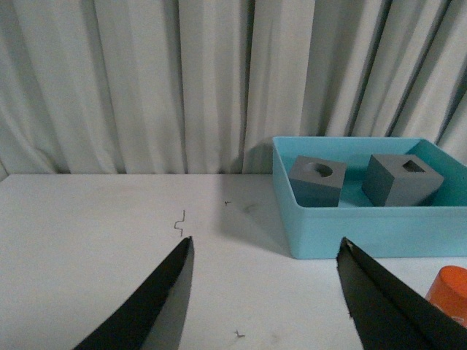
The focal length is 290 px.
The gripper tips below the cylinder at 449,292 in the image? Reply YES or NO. NO
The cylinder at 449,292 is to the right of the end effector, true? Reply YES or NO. YES
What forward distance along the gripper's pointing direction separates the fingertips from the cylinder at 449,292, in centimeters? about 12.0 cm
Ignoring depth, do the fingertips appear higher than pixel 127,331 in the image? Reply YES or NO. YES
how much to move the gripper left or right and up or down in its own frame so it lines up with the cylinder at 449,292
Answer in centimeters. right 21.3 cm, down 17.8 cm
